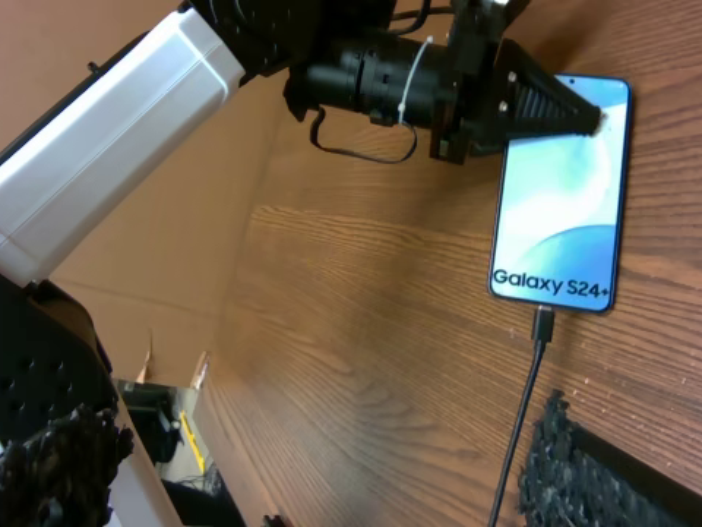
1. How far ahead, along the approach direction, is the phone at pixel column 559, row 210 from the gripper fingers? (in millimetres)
225
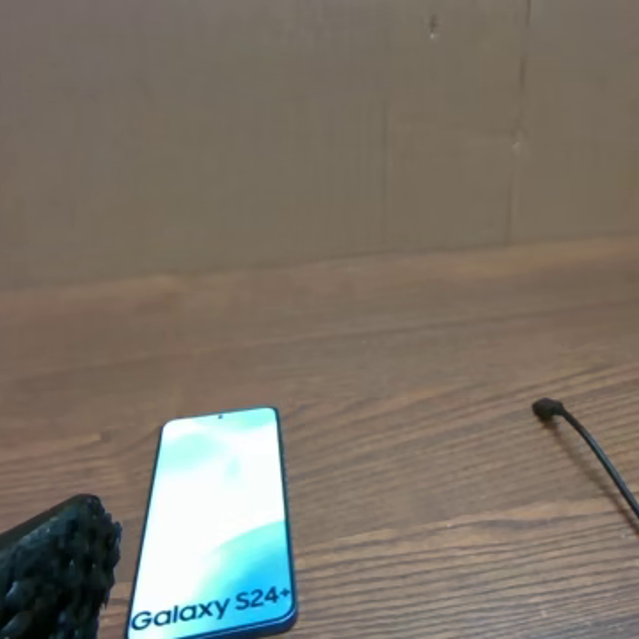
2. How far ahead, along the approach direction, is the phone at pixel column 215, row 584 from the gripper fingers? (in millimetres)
117
